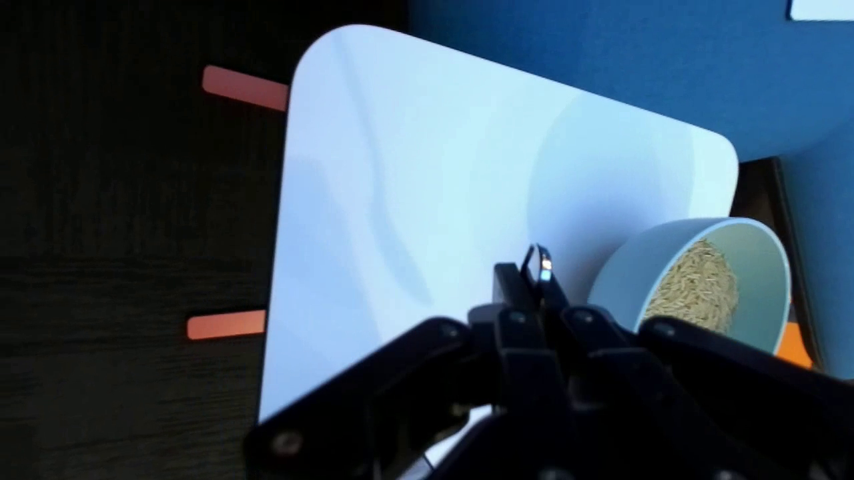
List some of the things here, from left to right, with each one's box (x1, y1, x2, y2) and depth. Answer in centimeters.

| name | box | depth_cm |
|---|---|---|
| blue sofa | [409, 0, 854, 378] | 67.3 |
| light blue bowl | [588, 217, 791, 353] | 28.4 |

